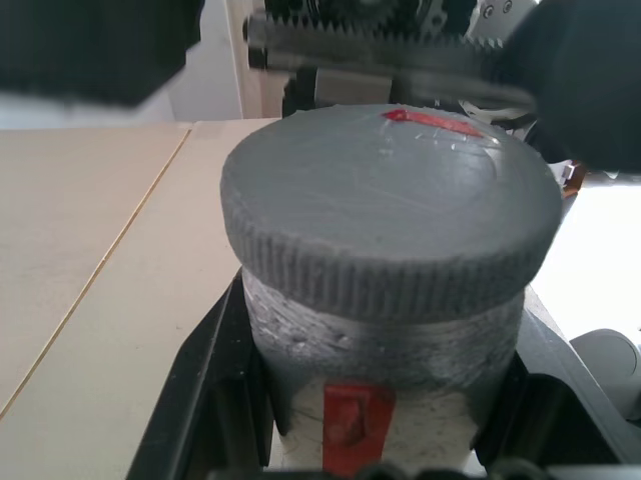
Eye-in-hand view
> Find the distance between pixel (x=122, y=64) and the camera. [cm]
Approx. 6.0 cm
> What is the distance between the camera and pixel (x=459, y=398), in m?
Approx. 0.060 m
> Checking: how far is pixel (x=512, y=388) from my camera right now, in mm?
Approx. 64 mm
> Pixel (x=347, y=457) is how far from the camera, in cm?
Approx. 6.7 cm
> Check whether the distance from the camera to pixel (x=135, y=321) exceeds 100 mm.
Yes
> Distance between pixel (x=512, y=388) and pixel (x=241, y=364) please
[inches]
Approx. 1.7 in
